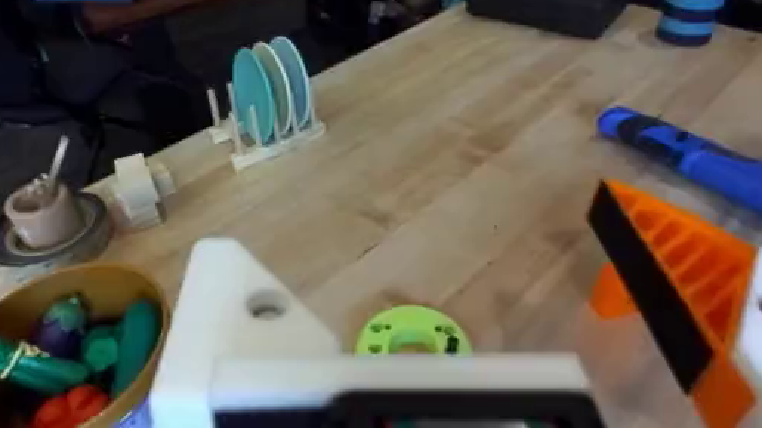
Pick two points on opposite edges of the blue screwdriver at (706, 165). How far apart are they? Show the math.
True span ≈ 4.4 cm
Edges: (698, 184), (716, 144)
Span in pixels = sqrt((716 - 698)^2 + (184 - 144)^2) = 44 px
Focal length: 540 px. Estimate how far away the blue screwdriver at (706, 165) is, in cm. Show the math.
Depth = focal length * true span / span in pixels = 540 * 4.4 / 44 = 54.0 cm
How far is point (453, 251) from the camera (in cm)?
51.6
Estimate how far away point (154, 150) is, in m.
2.12
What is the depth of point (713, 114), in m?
0.66
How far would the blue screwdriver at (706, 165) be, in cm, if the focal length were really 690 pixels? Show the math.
Depth = focal length * true span / span in pixels = 690 * 4.4 / 44 = 69.0 cm
